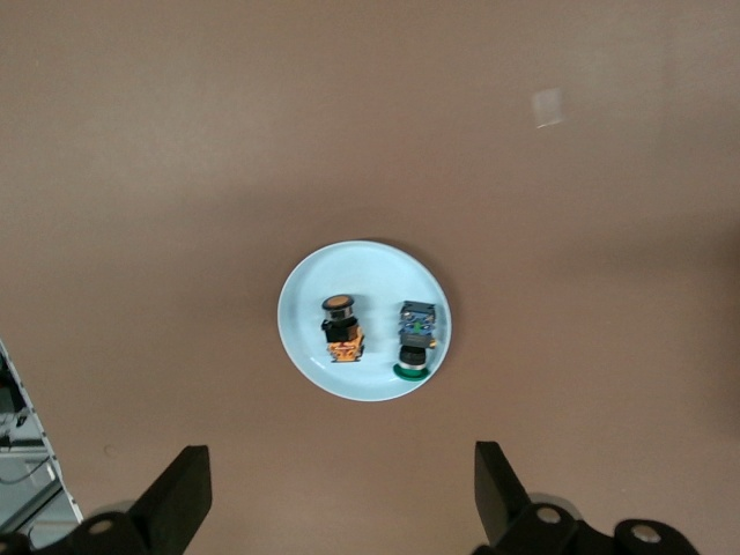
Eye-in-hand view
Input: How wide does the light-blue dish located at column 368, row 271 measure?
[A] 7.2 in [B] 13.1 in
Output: [A]
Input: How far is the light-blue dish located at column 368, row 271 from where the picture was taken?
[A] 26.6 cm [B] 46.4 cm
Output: [B]
